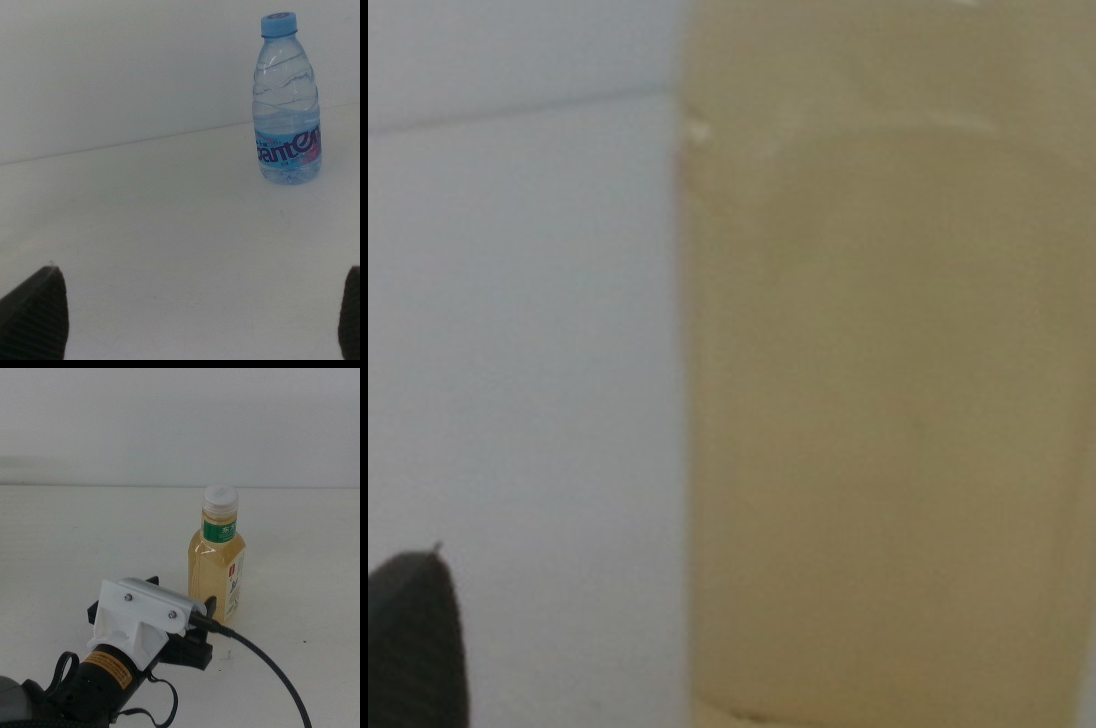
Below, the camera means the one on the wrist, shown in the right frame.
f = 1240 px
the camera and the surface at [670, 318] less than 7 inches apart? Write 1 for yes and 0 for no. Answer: 0
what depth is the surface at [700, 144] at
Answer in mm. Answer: 420
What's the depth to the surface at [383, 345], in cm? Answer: 32.3
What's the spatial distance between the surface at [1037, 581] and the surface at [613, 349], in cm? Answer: 12.5
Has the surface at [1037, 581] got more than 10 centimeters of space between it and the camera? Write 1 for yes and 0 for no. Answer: 1
